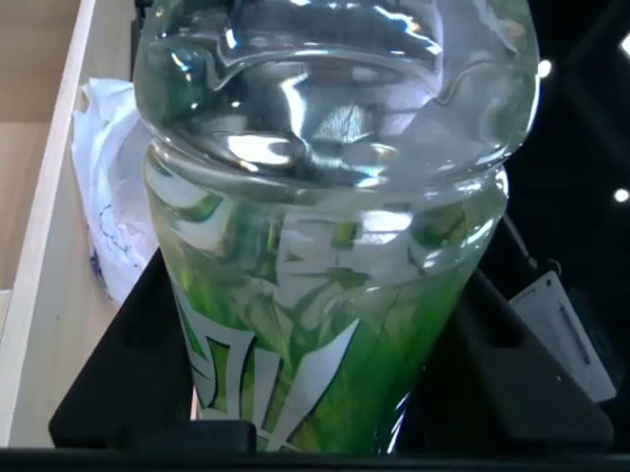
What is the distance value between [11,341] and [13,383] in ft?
0.10

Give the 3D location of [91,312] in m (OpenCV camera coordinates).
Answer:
(-0.235, 0.081, 0.436)

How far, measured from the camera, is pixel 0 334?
292 millimetres

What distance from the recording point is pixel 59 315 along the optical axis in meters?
0.36

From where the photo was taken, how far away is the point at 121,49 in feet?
2.38

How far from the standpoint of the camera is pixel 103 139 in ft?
1.48

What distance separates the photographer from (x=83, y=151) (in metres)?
0.42

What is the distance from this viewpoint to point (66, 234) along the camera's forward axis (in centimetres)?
38.4

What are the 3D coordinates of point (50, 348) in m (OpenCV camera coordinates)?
(-0.214, 0.091, 0.332)

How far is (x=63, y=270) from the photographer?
0.37 meters

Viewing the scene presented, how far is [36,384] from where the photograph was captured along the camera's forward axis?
11.84 inches
